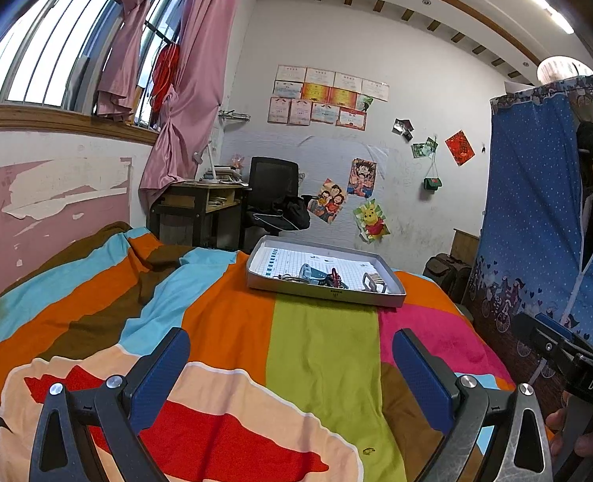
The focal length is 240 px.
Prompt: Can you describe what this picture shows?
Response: It shows a bedroom with gripper jaws in front of a bed with a colourful cover, a grey tray of small items on it, and a desk, a black chair and a wall of certificates and posters behind.

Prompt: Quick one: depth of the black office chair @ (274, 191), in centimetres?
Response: 204.1

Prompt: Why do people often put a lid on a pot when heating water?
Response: A lid keeps heat and steam in, so the water boils faster.

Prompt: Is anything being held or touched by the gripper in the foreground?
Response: No, its jaws are open and nothing is between them.

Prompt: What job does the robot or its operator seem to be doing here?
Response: It looks like they are getting ready to handle or sort the small items in the tray on the bed, though the exact task isn't clear.

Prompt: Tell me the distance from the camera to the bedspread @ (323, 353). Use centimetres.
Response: 39.0

